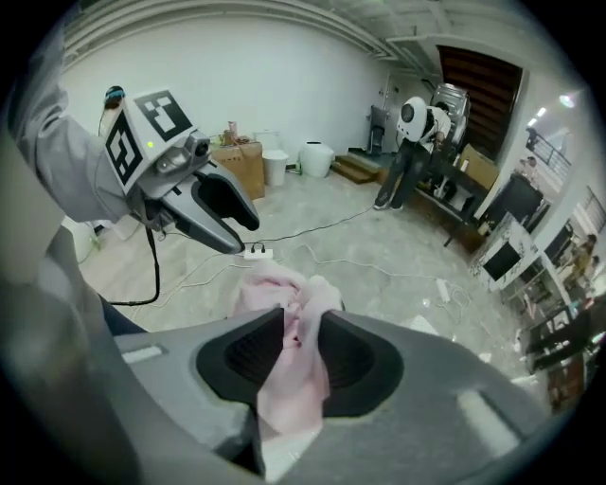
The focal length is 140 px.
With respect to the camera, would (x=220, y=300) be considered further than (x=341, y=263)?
No

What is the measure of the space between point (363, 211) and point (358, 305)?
1167 millimetres

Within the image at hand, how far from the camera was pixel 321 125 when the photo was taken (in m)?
2.167

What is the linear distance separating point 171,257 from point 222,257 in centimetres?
51.8

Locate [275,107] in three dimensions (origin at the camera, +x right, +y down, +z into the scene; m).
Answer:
(-0.370, -1.939, 1.648)

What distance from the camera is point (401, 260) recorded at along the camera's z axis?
1165 millimetres

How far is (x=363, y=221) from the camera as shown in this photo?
1528 mm

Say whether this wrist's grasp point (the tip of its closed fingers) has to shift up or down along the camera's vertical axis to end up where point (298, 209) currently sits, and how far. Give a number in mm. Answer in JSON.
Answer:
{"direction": "up", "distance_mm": 383}

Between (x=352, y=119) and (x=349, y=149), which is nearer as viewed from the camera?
(x=352, y=119)

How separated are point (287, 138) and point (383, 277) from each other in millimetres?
2399

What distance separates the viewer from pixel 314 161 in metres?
2.119

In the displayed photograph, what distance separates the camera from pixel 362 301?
90.6 cm

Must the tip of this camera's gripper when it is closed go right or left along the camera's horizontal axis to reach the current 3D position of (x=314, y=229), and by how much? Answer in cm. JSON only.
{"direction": "right", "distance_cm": 14.8}

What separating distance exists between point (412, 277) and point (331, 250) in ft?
2.507

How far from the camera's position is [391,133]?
2943 mm

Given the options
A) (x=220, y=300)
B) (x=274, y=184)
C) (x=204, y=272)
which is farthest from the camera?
(x=274, y=184)

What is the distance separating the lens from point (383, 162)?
101.04 inches

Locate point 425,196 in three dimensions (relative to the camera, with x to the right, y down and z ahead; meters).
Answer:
(1.628, -0.552, 1.465)

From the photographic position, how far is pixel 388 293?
3.101 ft

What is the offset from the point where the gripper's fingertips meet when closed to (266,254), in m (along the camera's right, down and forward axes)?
(-0.256, 0.066, 0.985)

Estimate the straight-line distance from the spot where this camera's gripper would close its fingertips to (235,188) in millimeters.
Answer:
176

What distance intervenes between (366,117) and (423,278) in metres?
3.369

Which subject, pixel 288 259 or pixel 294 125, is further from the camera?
pixel 294 125

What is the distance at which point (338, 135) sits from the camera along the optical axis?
2.470 meters

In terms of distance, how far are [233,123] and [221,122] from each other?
38.5 centimetres

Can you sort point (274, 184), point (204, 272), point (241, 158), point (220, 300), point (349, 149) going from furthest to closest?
point (349, 149) → point (274, 184) → point (241, 158) → point (204, 272) → point (220, 300)

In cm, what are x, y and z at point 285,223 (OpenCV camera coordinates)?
(-14.8, -16.0, 141.8)
